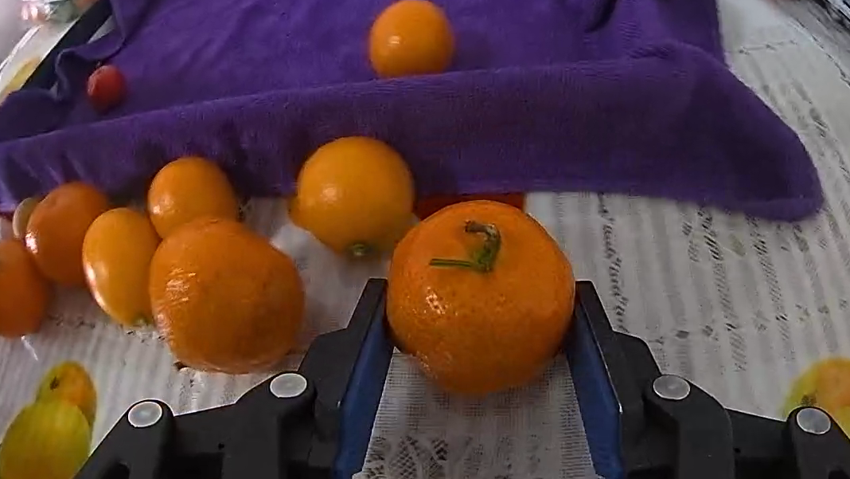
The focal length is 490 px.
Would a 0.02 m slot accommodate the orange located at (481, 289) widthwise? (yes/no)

No

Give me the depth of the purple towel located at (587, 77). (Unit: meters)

About 0.129 m

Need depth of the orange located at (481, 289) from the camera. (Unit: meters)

About 0.096 m

